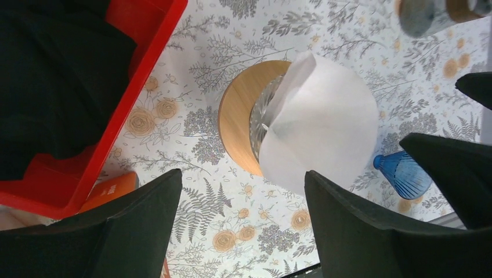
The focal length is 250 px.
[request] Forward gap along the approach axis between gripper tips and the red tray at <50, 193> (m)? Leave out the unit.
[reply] 0.052
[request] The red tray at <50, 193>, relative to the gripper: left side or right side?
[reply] left
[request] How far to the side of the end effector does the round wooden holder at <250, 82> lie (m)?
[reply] right: 0.005
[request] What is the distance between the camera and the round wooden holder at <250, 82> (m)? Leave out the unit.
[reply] 0.238
